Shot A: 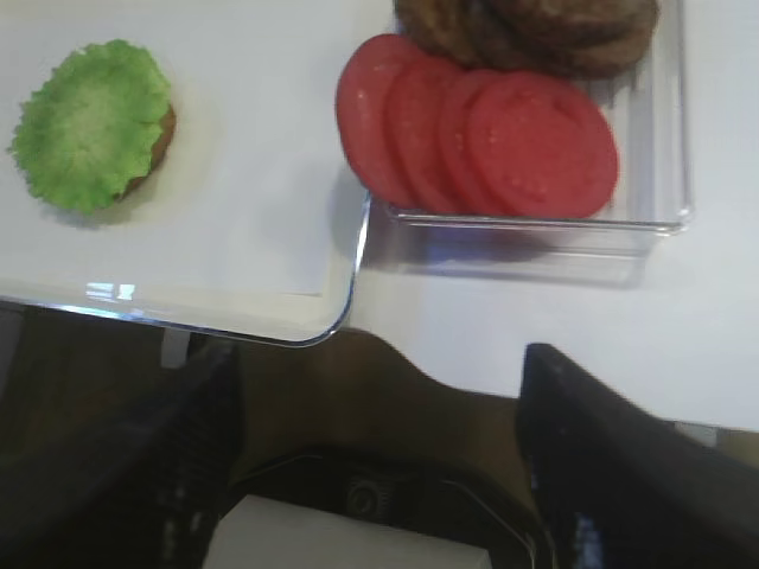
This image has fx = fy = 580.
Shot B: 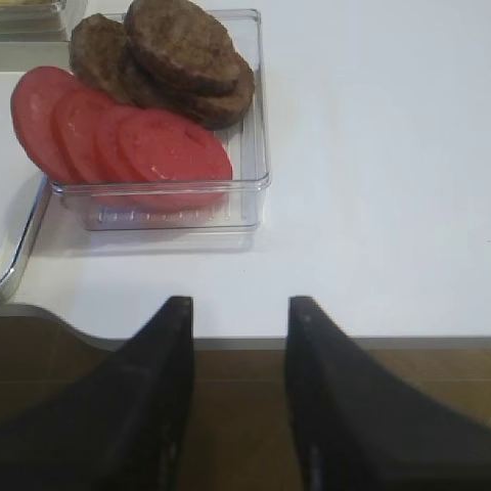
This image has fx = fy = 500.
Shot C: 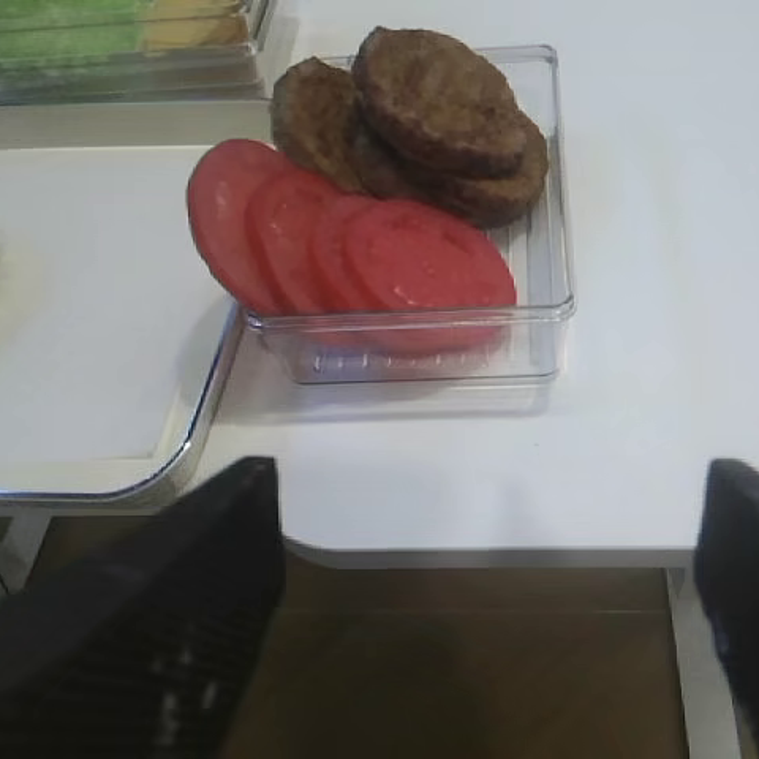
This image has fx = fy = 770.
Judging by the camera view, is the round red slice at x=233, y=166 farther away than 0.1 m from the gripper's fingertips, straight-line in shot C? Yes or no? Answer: yes
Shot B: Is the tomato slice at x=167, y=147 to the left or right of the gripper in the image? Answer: left
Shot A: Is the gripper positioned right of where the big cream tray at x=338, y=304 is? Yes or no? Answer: yes
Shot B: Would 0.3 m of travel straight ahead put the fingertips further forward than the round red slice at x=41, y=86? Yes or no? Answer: yes
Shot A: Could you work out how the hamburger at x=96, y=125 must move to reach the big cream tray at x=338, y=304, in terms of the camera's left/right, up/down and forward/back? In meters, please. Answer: right by 0.155 m / down by 0.108 m / back by 0.050 m
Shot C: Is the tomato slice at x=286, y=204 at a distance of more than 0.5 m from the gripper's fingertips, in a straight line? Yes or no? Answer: no
